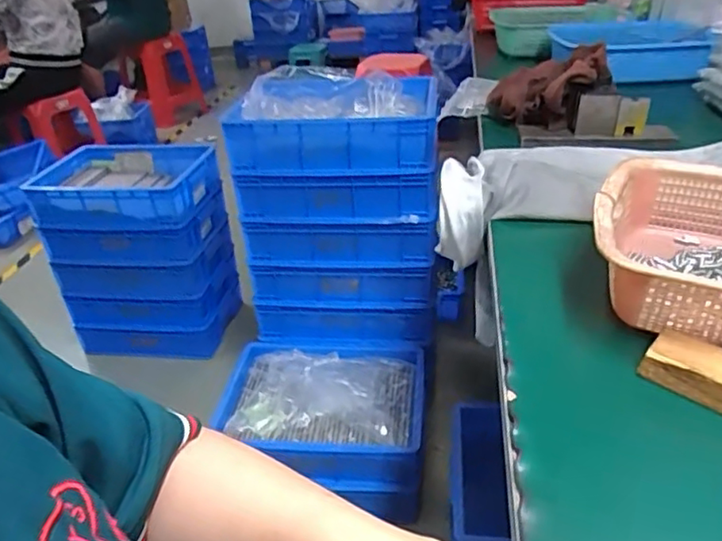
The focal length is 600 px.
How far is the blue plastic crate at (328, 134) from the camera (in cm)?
122.9
